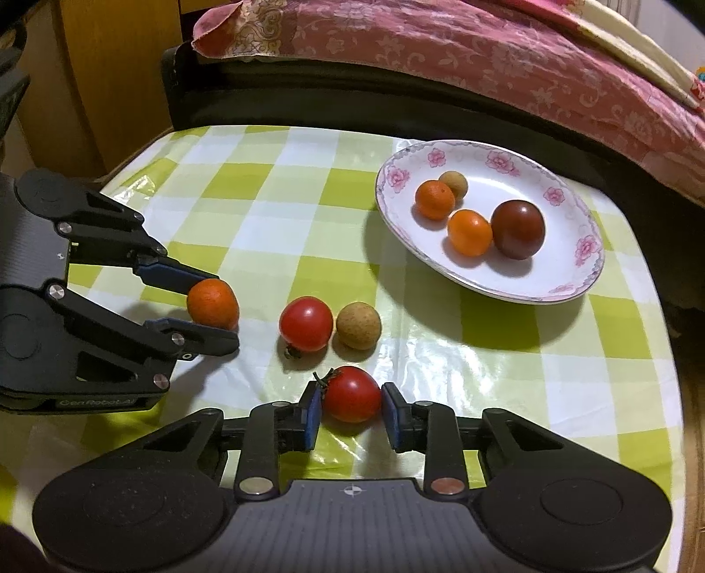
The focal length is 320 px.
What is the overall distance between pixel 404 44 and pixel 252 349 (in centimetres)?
30.8

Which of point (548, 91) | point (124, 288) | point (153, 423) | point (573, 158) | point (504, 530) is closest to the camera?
point (504, 530)

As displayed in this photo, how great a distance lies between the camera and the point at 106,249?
0.13 metres

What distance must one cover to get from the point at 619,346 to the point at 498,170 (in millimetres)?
188

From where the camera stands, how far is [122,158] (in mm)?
567

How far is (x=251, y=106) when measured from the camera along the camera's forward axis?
12.50 inches

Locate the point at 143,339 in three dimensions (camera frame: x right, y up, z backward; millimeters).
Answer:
(-88, -12, -116)

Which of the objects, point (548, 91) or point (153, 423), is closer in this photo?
point (153, 423)

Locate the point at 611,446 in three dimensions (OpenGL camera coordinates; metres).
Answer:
(0.160, -0.084, -0.143)

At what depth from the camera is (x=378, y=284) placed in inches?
8.39

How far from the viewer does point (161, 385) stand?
0.11 m

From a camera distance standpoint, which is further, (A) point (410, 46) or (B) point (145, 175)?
(B) point (145, 175)

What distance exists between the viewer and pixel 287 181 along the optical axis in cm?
27.3

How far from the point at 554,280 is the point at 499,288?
46 millimetres

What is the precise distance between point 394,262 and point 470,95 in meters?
0.21

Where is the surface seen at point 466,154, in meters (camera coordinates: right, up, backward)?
(0.104, 0.144, -0.264)

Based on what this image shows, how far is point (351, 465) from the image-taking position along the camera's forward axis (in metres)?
0.15

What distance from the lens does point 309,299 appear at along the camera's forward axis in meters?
0.18

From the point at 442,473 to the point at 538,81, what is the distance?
353mm

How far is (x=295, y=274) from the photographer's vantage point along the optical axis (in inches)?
8.51

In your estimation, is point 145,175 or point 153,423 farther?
point 145,175

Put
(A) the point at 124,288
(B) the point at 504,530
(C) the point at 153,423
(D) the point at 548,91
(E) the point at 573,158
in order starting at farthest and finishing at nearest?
(E) the point at 573,158 → (D) the point at 548,91 → (A) the point at 124,288 → (C) the point at 153,423 → (B) the point at 504,530

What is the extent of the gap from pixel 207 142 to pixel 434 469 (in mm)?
384
